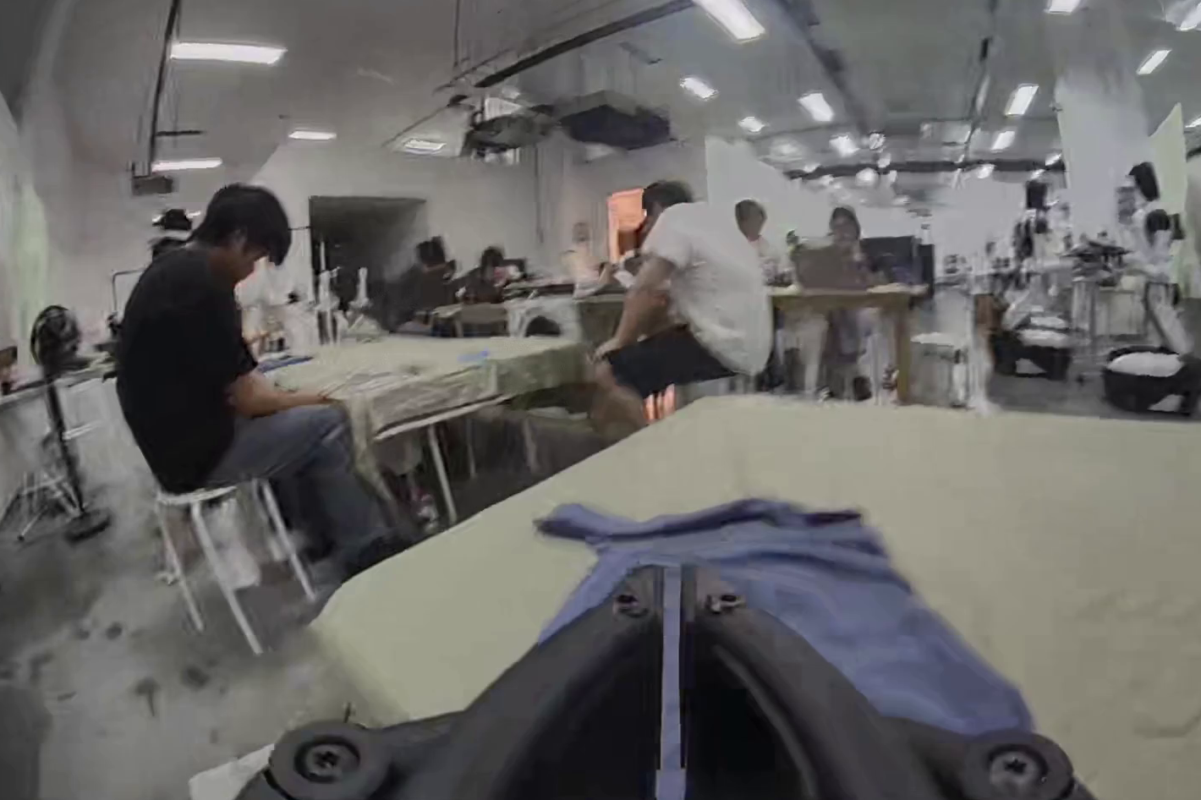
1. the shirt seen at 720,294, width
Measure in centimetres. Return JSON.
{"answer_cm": 35.3}
